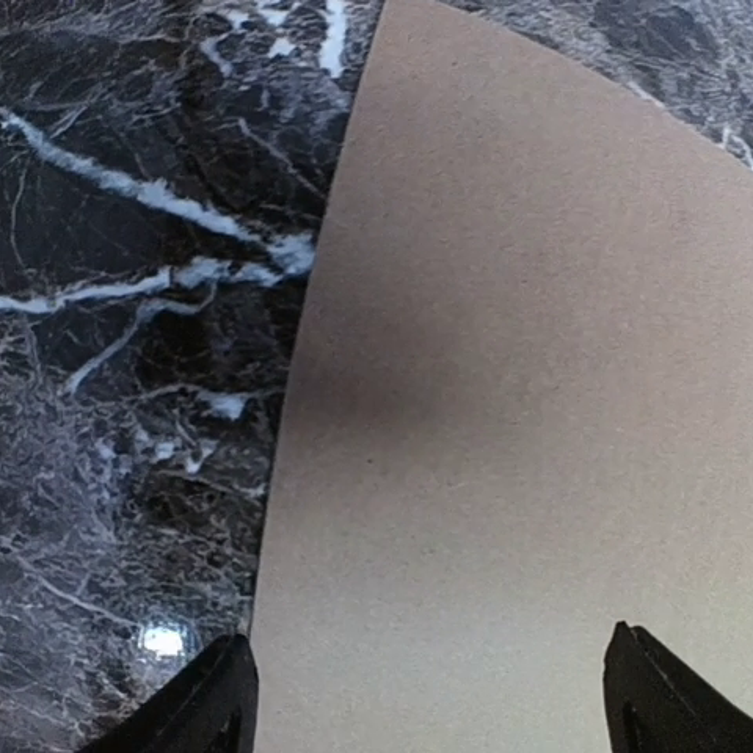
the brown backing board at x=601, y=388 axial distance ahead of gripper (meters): 0.081
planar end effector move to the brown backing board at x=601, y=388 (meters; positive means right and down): 0.053, -0.020
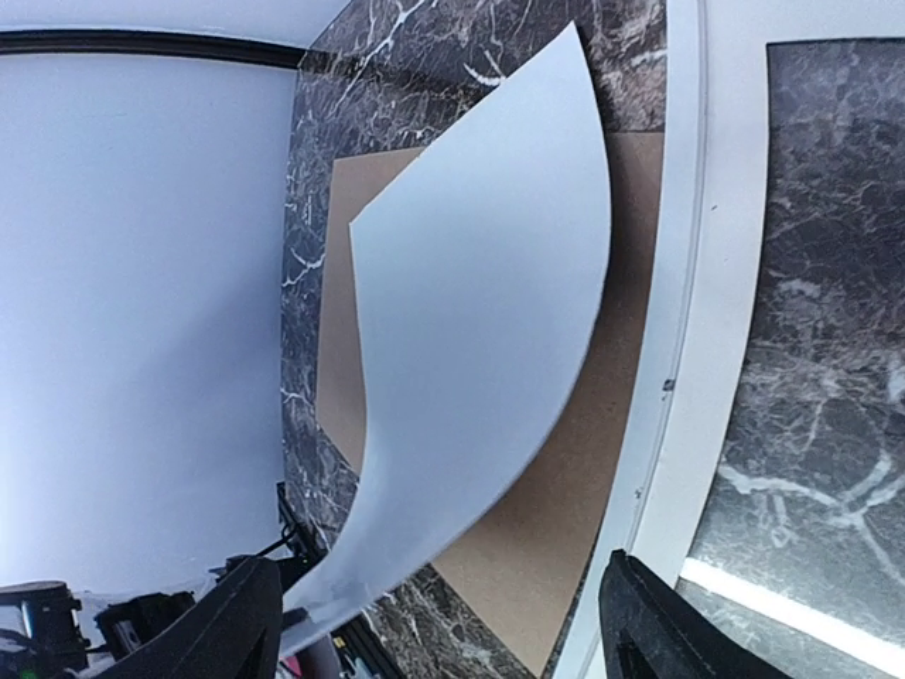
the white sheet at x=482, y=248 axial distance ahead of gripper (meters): 0.210
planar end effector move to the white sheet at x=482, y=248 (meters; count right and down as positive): 0.024, -0.016
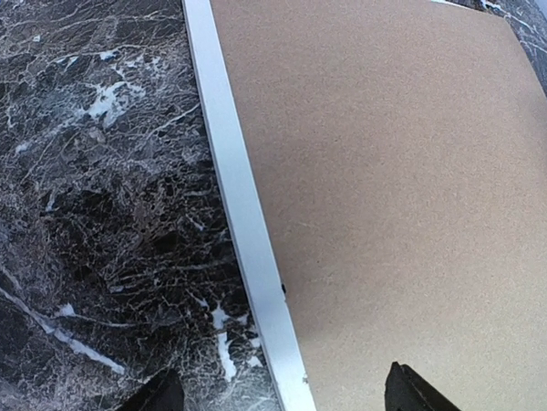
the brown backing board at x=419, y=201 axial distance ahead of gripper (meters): 0.105
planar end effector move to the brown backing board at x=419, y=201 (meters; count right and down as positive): 0.084, -0.025
